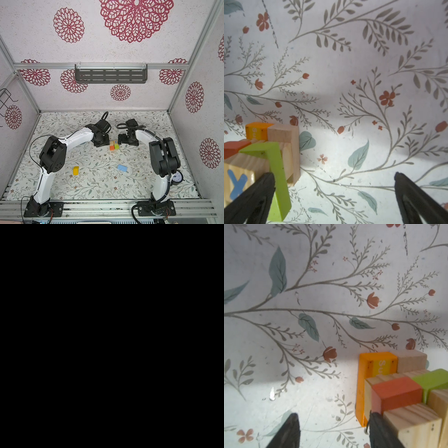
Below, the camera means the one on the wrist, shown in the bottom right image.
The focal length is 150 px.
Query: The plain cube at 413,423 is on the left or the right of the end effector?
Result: Right.
